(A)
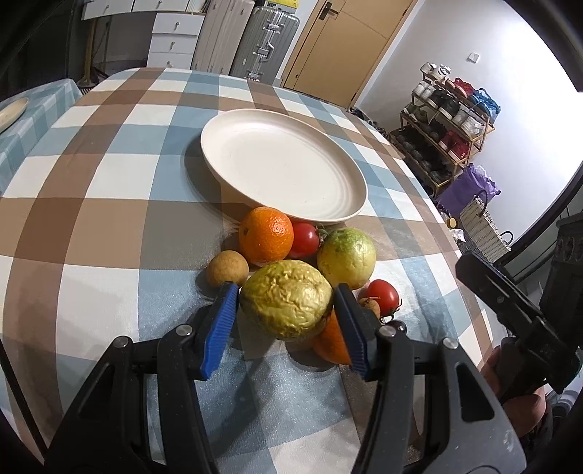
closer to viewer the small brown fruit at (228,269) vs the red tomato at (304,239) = the small brown fruit
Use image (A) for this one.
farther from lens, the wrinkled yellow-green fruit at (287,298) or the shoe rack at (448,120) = the shoe rack
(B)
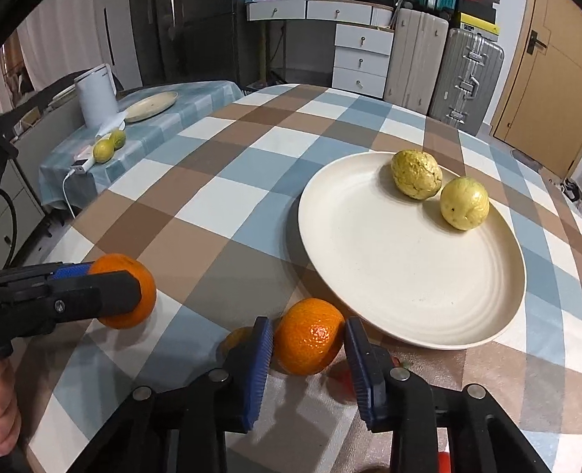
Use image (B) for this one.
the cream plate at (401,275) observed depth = 7 in
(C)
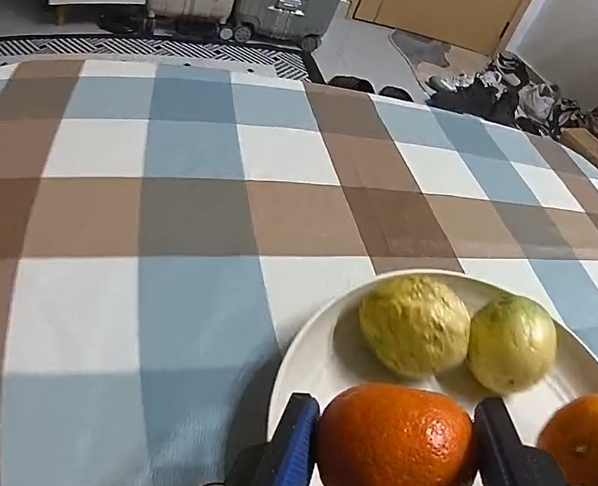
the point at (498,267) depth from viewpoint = 12 in
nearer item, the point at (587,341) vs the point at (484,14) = the point at (587,341)
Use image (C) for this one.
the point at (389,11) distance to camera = 81 in
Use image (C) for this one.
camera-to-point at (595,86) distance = 70 in
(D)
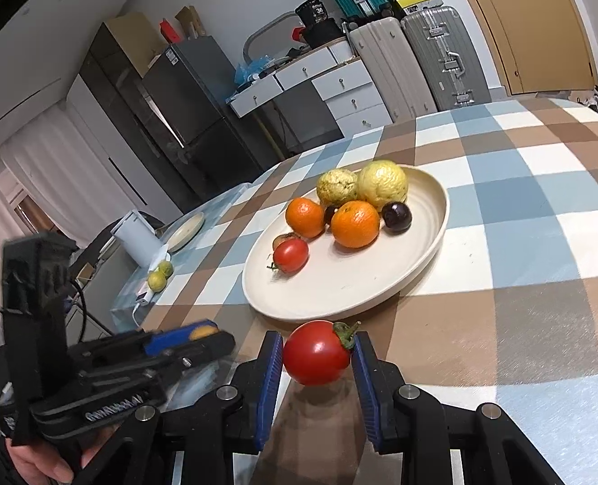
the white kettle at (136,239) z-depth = 40 in
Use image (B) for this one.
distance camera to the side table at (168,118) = 24 in
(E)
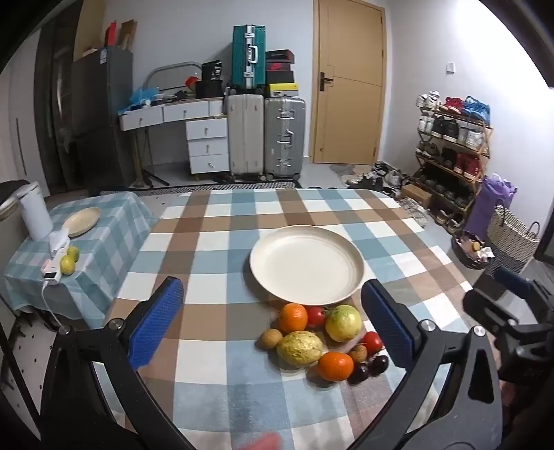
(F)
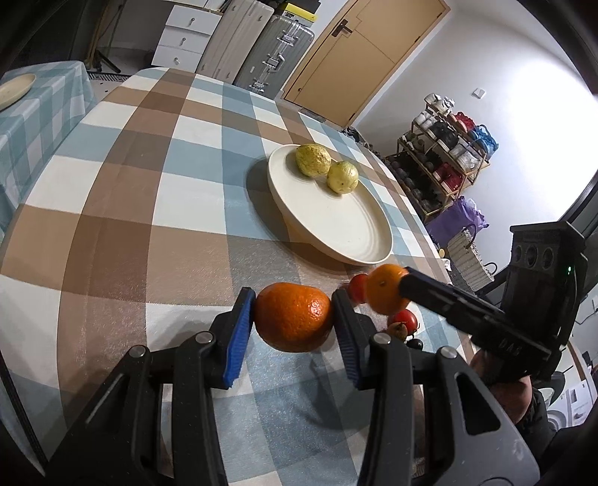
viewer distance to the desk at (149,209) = 6 in
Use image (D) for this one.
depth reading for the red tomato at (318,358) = 4 in
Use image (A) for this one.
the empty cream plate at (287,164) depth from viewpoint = 10 in
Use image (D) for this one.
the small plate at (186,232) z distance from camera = 38 in
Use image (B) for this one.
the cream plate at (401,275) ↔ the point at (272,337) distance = 4 in
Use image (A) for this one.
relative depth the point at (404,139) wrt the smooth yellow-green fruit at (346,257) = 54 in
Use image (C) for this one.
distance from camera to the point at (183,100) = 13 in
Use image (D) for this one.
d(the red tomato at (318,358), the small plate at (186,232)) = 37 in
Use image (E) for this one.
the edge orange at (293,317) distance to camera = 10 in
